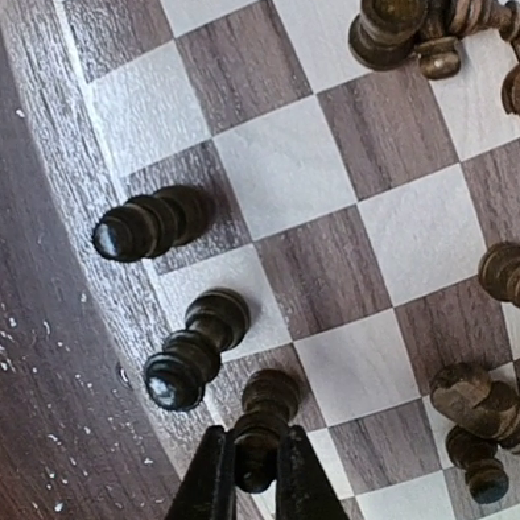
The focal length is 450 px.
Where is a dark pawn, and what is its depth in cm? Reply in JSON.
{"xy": [177, 372], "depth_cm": 8.0}
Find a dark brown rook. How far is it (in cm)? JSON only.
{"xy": [273, 392], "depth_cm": 11.5}
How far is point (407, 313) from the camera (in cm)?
11.6
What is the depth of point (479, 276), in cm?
11.0
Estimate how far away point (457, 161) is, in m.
0.110
